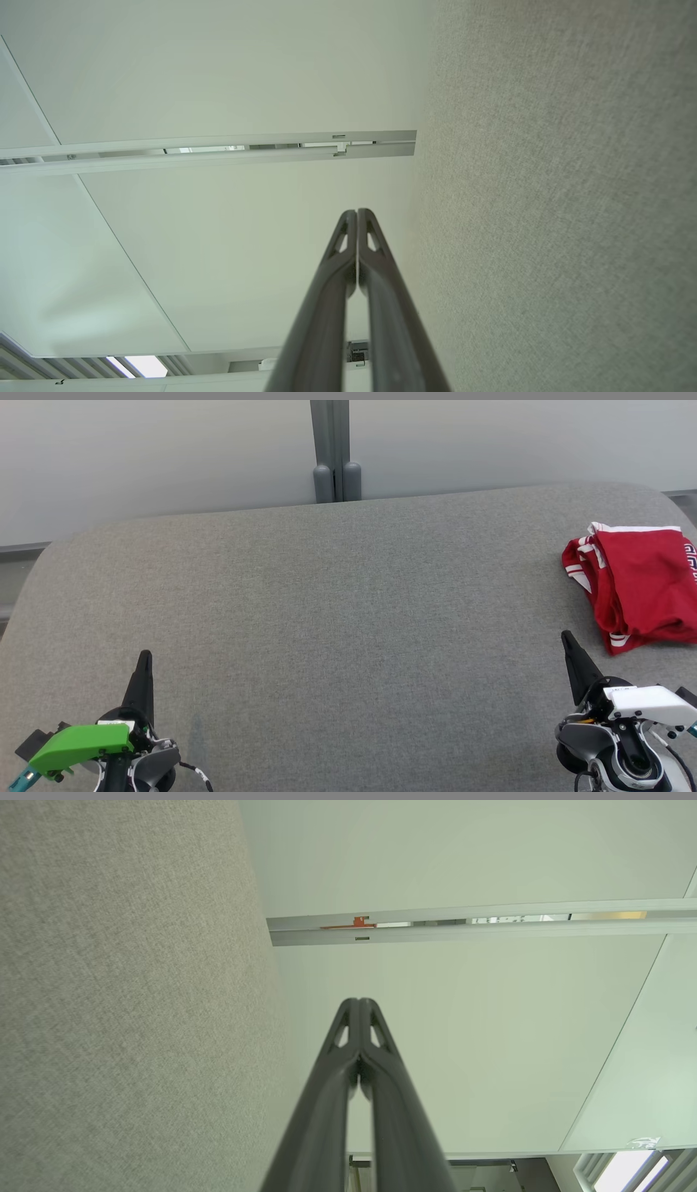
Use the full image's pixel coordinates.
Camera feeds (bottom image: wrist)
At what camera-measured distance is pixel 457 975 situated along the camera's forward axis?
804mm

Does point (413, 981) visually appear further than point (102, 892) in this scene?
Yes

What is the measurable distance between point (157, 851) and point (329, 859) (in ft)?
1.67

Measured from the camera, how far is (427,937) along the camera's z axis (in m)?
0.75

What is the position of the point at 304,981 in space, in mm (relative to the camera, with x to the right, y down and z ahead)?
(-119, -39, 843)

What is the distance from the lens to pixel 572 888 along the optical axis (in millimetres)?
658

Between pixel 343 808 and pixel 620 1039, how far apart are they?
949mm

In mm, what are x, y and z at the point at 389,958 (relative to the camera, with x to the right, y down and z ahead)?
(107, -98, 786)

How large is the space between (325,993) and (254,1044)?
515 millimetres

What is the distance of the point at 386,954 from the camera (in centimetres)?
78.2

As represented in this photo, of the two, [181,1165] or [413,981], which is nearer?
[181,1165]

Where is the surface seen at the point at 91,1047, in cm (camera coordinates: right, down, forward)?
(-13.4, 2.7, 15.6)

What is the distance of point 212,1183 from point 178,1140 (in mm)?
71

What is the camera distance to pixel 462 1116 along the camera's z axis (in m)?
1.09

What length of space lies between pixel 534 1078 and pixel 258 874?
39.14 inches

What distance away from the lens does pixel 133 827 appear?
0.600 ft

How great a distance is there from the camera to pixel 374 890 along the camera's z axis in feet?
2.27

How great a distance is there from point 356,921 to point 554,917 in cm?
46.0

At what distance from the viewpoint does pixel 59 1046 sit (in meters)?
0.14

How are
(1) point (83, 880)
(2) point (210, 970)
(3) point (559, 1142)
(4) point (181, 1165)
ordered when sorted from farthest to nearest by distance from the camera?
(3) point (559, 1142), (2) point (210, 970), (4) point (181, 1165), (1) point (83, 880)

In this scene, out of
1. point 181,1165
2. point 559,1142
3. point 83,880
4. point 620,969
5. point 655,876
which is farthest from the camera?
point 559,1142

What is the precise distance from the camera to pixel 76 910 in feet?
0.48

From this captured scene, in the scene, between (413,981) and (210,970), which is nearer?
(210,970)
